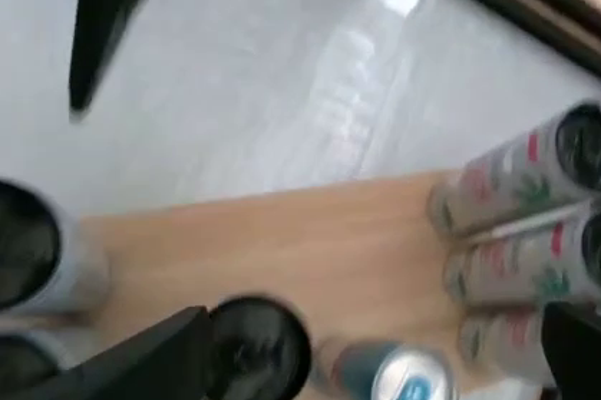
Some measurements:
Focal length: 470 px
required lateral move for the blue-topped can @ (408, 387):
Right.
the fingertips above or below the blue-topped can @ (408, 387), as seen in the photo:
Above.
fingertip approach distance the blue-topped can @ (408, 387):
111 mm.
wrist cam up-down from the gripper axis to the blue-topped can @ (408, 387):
96 mm down.
